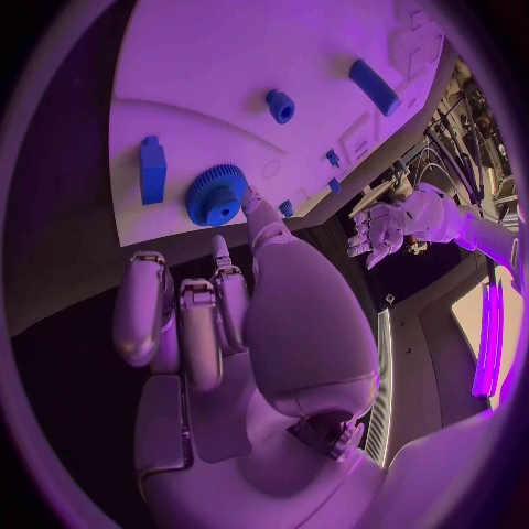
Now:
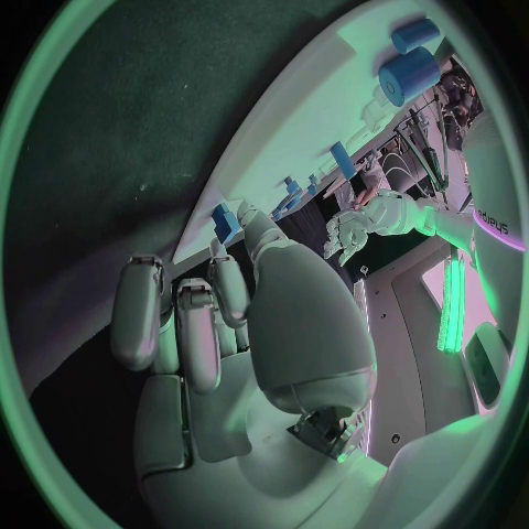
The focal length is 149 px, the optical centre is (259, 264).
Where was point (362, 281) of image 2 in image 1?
[387, 311]
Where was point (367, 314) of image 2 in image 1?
[391, 347]
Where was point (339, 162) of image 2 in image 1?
[366, 85]
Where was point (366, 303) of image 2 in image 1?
[390, 335]
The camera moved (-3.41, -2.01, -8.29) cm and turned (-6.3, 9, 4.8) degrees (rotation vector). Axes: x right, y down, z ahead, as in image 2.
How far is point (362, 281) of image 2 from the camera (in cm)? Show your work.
Match in image 1: (387, 311)
Lens distortion: too large to triangulate
Estimated depth: about 274.5 cm
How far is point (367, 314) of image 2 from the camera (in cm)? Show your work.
Match in image 1: (391, 347)
Lens distortion: too large to triangulate
Estimated depth: about 203.1 cm
